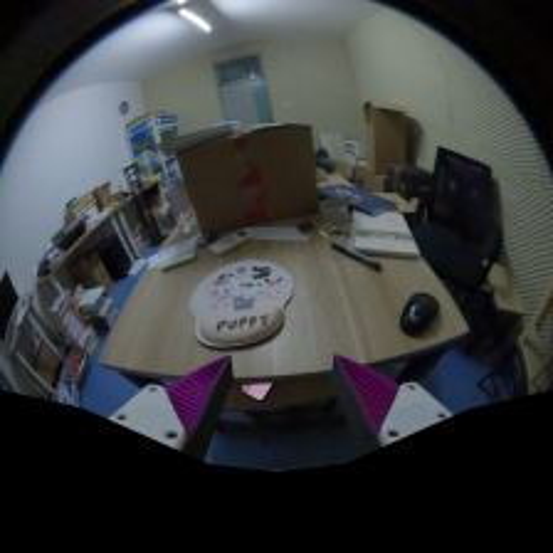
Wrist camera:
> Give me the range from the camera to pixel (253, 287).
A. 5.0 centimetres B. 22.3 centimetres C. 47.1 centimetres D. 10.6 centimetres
C
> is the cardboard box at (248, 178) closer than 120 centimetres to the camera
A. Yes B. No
A
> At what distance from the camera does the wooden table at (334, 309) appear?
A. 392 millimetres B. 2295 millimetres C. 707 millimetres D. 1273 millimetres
A
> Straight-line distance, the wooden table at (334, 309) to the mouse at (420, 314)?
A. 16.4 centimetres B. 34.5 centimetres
A
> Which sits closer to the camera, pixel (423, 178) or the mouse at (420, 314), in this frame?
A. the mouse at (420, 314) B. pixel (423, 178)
A
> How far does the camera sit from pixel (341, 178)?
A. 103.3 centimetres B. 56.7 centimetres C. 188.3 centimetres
A
